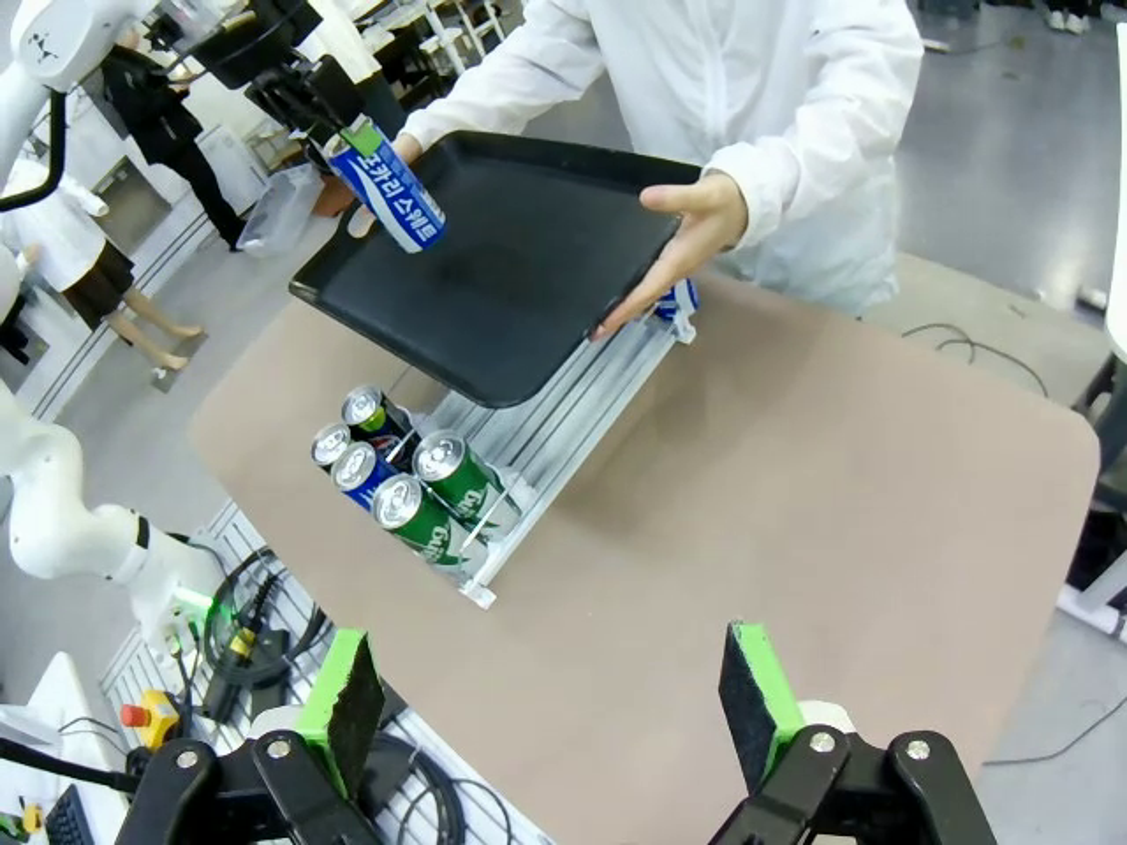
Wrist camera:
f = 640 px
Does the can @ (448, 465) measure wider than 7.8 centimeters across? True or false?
false
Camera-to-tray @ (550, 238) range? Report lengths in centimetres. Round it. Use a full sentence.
Looking through the camera, the tray @ (550, 238) is about 59 centimeters away.
